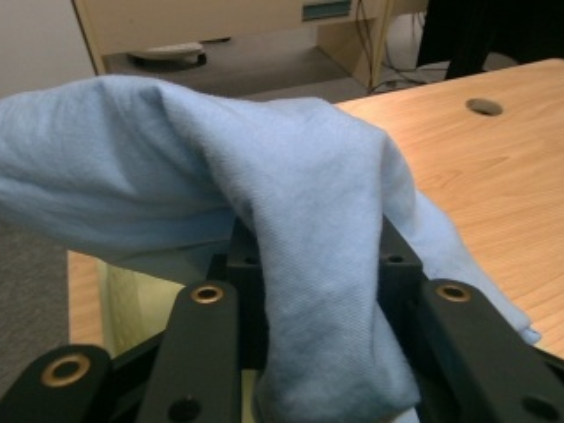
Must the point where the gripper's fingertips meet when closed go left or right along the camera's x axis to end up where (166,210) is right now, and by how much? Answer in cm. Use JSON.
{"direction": "left", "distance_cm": 3.9}

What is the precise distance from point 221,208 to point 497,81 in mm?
636

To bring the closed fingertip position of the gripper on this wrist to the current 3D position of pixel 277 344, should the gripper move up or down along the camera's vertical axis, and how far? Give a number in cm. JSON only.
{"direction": "down", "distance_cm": 1.8}

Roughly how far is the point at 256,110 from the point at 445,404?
72 millimetres

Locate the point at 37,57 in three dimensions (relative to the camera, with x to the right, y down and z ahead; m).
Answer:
(-0.830, -0.525, 1.258)

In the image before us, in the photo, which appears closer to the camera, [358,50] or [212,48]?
[358,50]

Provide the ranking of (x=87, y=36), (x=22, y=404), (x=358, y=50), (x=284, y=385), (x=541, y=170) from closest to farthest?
(x=22, y=404) < (x=284, y=385) < (x=541, y=170) < (x=87, y=36) < (x=358, y=50)

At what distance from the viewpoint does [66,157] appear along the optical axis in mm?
97

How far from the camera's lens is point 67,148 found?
97 mm

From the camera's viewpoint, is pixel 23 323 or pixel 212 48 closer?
pixel 23 323

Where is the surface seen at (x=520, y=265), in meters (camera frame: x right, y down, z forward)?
(0.210, 0.048, 0.344)

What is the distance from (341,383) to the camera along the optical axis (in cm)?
6.9

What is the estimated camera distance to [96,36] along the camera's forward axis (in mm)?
1273

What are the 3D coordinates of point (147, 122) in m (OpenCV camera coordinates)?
(-0.033, -0.022, 0.091)

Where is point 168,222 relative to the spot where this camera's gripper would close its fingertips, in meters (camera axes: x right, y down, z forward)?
(-0.040, -0.004, 0.003)

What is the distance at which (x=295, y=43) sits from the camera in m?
2.237

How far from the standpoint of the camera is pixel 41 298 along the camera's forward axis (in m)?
0.997

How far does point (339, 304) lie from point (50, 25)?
1.510 meters

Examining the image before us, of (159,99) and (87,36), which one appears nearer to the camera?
(159,99)

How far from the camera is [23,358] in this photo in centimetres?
88.1

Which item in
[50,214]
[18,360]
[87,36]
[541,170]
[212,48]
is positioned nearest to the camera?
[50,214]

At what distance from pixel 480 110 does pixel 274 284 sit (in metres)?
0.566

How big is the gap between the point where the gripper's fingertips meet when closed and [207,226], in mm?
29

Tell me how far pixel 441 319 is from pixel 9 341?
1.138 metres

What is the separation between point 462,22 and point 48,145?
69.04 inches

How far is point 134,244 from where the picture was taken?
122 millimetres

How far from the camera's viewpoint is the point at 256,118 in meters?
0.090
